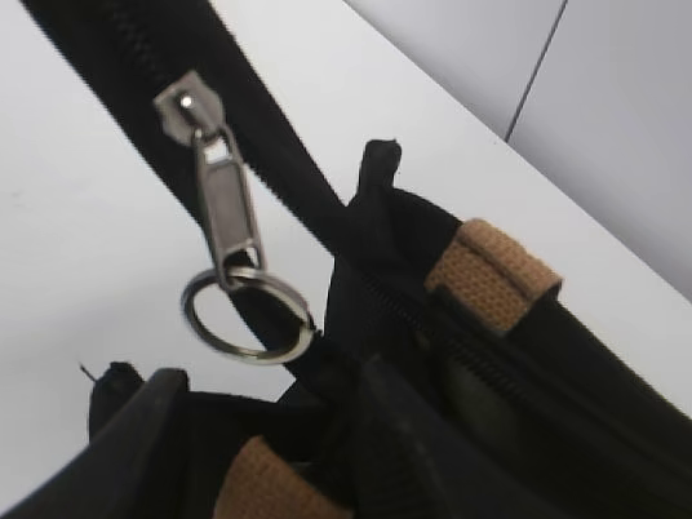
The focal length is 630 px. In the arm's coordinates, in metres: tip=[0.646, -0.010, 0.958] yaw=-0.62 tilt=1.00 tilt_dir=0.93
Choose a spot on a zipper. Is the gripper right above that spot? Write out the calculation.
Zipper: pixel (145, 78)
Where the gripper would land: (273, 435)
Gap right in the picture ≈ -0.021 m
Gap up in the picture ≈ 0.027 m
Picture right, in the arm's axes = (cos(yaw), sin(yaw)) = (cos(-0.62), sin(-0.62)) = (0.814, -0.581)
Picture up, in the arm's axes = (-sin(yaw), cos(yaw)) = (0.581, 0.814)
Move = gap right · picture right + gap up · picture up = -0.021 · (0.814, -0.581) + 0.027 · (0.581, 0.814) = (-0.001, 0.034) m
New position = tip + move = (0.646, -0.010) + (-0.001, 0.034) = (0.645, 0.024) m
Length of the move = √((-0.001)² + 0.034²) = 0.034 m
Lined up (within 0.02 m)? 0.034 ≥ 0.02, so no
